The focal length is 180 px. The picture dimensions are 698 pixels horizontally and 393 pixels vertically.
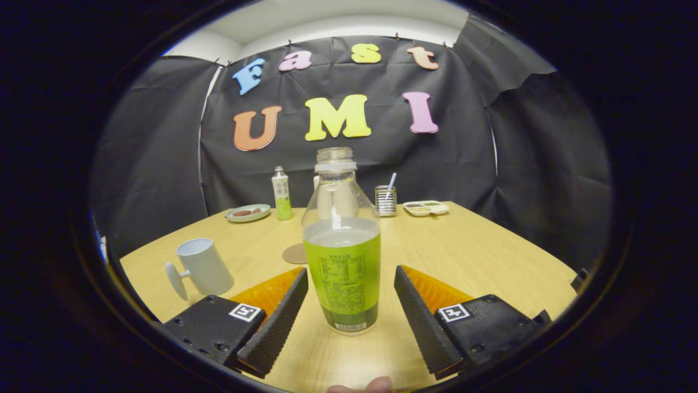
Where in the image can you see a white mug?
(203, 267)

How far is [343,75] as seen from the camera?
2.540ft

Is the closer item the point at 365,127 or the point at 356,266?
the point at 356,266

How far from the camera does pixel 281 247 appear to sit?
0.387 meters

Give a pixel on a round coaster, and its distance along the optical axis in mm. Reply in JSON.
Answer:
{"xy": [295, 254], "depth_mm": 356}

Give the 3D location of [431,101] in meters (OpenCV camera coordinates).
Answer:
(0.427, -0.628, 0.753)

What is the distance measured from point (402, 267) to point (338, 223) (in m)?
0.074

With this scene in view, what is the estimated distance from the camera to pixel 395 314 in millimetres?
176

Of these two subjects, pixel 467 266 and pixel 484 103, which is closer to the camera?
pixel 467 266

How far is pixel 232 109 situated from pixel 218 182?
55.4 cm

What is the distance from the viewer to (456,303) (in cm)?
7.6

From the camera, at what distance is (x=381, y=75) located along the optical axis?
76.5cm

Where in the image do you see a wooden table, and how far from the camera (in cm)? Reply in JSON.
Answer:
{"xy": [469, 251], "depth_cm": 30.4}

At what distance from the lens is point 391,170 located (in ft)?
2.760

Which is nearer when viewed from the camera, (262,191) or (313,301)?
(313,301)

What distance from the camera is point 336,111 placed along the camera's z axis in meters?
0.811

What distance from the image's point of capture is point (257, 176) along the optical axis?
2.766 ft

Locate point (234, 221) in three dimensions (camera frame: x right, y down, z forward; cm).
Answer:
(-49.9, 10.4, 60.2)

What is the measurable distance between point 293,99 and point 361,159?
0.583 m

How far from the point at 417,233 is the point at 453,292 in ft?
1.230
